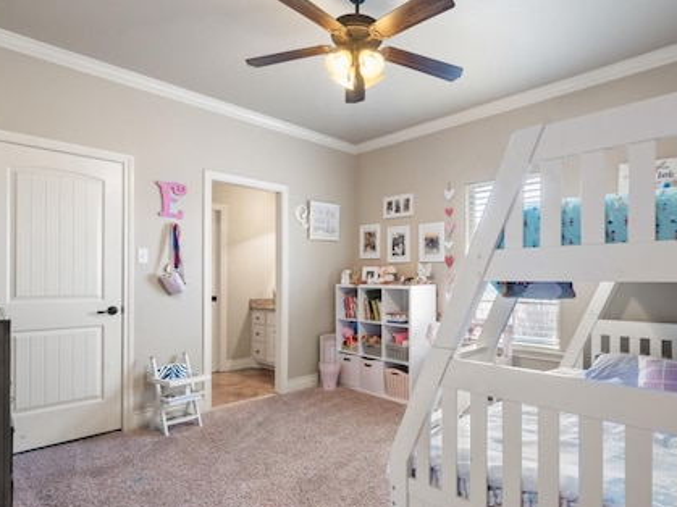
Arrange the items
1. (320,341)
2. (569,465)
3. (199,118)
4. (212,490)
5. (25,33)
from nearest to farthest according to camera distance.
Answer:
(569,465)
(212,490)
(25,33)
(199,118)
(320,341)

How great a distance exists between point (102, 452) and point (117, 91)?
7.88ft

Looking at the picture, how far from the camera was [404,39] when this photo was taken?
2574 millimetres

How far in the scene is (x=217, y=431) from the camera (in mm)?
3016

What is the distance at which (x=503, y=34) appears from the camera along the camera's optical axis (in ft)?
8.03

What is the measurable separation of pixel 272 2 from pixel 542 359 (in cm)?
289

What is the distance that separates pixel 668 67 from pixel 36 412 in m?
4.51

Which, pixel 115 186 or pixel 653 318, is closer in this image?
pixel 653 318

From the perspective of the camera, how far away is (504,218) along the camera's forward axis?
122cm

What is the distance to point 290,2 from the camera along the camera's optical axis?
72.5 inches

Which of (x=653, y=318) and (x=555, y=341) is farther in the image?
(x=555, y=341)

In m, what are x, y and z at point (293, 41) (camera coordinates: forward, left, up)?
(2.67, 0.24, 1.26)

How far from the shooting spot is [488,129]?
136 inches

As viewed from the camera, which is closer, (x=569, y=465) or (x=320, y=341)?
(x=569, y=465)

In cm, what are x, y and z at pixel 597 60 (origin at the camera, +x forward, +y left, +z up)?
(264, -170, 126)

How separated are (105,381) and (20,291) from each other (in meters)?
0.77

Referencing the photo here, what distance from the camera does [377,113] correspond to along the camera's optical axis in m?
3.73

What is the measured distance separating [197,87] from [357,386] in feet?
9.38

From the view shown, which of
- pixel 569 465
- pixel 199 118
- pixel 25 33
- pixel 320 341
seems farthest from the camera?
pixel 320 341

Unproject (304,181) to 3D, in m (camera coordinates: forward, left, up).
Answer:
(4.21, 0.29, 0.68)

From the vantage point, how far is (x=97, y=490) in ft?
7.37

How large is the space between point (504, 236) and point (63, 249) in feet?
9.34

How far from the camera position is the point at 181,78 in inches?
129
